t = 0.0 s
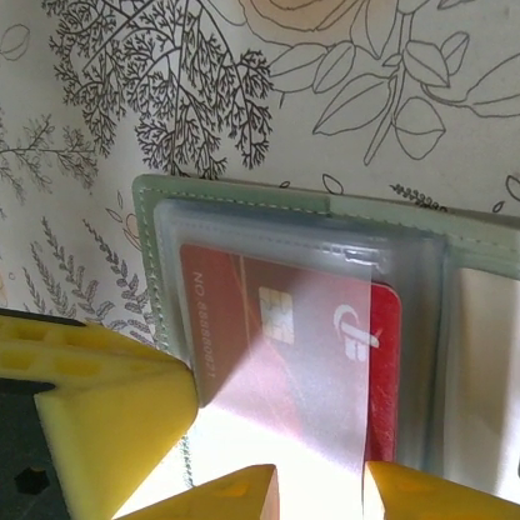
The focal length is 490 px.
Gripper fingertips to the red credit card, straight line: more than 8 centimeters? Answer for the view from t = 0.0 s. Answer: no
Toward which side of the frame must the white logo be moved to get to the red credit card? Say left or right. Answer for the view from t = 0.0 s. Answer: left
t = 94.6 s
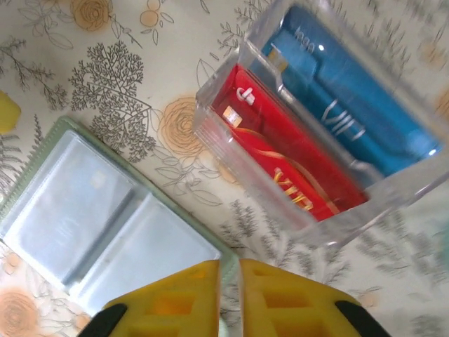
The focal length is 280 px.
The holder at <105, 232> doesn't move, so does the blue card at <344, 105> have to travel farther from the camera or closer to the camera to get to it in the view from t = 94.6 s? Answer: farther
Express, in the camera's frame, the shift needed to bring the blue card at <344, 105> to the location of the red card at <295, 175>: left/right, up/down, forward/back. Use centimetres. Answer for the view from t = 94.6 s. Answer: 1.8 to the left; 3.3 down; 2.0 forward
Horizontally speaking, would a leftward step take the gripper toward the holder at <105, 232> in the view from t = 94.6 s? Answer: yes
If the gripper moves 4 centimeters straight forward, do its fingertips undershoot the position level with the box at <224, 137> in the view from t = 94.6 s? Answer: yes
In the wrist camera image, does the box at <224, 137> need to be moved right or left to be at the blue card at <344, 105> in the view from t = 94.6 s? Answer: right
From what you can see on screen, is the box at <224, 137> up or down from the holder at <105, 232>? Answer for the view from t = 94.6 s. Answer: up
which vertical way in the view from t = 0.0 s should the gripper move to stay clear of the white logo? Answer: down
